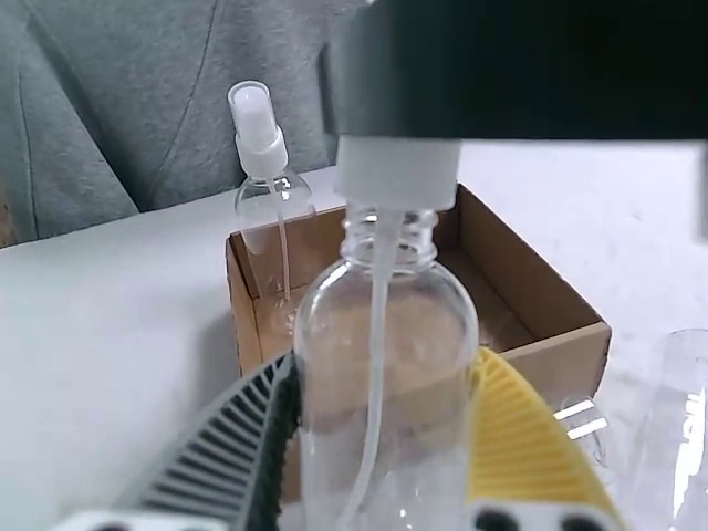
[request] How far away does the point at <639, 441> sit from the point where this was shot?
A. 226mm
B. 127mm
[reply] A
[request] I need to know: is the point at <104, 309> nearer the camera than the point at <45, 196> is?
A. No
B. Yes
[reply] B
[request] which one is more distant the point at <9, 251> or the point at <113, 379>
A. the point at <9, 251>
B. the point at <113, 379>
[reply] A
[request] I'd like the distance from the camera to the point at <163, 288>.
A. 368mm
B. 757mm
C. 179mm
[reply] A
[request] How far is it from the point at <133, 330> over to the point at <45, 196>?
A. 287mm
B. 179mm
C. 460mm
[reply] B
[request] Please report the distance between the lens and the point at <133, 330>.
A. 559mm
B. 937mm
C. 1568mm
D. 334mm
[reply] D
